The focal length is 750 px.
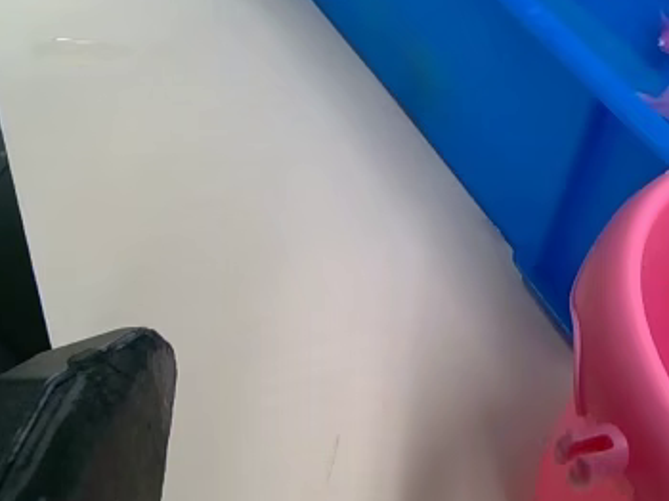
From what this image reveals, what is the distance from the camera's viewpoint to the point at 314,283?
23.4cm

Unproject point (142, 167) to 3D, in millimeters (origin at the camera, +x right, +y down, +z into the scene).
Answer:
(-66, -29, 266)

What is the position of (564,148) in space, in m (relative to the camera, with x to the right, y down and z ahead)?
(0.068, -0.030, 0.219)

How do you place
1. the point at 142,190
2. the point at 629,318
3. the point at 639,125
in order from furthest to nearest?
the point at 142,190, the point at 639,125, the point at 629,318

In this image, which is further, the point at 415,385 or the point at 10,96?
the point at 10,96

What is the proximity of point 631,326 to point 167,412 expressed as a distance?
0.256 feet

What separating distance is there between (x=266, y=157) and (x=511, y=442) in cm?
13.2

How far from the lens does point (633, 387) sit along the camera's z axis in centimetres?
12.1

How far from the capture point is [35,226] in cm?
24.7

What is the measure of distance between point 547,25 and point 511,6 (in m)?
0.013

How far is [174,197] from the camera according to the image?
25.7 centimetres

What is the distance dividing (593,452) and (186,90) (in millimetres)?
217

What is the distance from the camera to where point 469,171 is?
27.6 cm

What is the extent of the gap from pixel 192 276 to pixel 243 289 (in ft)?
0.055

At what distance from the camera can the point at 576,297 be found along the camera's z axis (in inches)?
5.74

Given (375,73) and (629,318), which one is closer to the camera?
(629,318)

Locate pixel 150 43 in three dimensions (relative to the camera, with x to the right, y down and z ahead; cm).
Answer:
(-7.5, -8.4, 31.4)

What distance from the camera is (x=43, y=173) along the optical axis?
263mm

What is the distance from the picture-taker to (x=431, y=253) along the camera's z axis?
24.4 centimetres

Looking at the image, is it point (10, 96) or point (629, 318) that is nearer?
point (629, 318)

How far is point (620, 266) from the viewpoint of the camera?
13.4 centimetres

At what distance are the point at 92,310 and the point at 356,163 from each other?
103mm

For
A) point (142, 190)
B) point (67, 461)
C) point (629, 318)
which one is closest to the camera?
point (67, 461)
